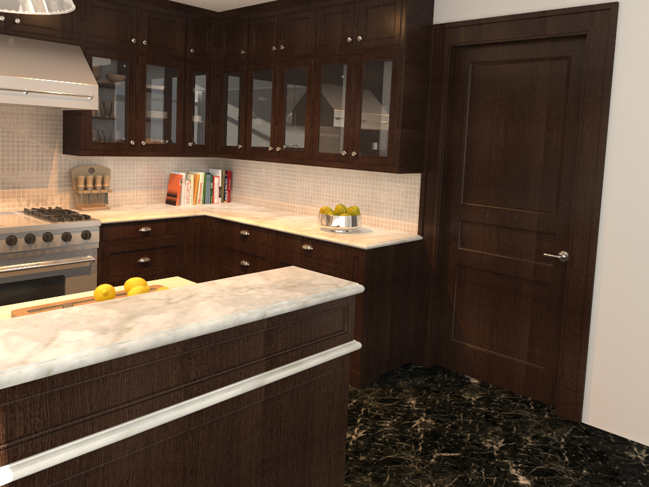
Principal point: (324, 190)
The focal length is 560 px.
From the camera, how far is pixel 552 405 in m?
3.37

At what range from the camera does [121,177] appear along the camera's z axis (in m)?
4.65

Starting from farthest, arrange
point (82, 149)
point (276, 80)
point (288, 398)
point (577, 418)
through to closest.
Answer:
point (276, 80)
point (82, 149)
point (577, 418)
point (288, 398)

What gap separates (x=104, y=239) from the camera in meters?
3.97

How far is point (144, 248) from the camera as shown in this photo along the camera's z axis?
4208 millimetres

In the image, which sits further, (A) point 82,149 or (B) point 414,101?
(A) point 82,149

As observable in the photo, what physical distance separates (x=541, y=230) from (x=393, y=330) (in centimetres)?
116

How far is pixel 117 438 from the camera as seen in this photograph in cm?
118

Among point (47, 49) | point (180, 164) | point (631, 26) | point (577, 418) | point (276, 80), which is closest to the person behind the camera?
point (631, 26)

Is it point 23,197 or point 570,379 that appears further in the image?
point 23,197

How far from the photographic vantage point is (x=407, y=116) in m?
3.64

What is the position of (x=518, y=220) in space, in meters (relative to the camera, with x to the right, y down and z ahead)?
(1.21, 0.18, 3.48)

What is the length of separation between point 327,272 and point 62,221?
181 centimetres

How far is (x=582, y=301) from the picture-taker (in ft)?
10.3

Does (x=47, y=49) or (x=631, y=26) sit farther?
(x=47, y=49)

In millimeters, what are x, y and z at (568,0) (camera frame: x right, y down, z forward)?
(1374, -1072, 3155)

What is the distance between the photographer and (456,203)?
12.4 feet

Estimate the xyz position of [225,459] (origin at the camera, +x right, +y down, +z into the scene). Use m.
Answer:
(-0.25, 0.69, 1.44)

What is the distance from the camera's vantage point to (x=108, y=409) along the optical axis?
1.18m

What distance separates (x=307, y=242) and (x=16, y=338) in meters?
2.67

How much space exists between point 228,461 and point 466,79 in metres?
2.91

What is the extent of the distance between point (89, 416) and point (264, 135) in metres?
3.48

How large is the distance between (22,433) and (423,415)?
2543 millimetres
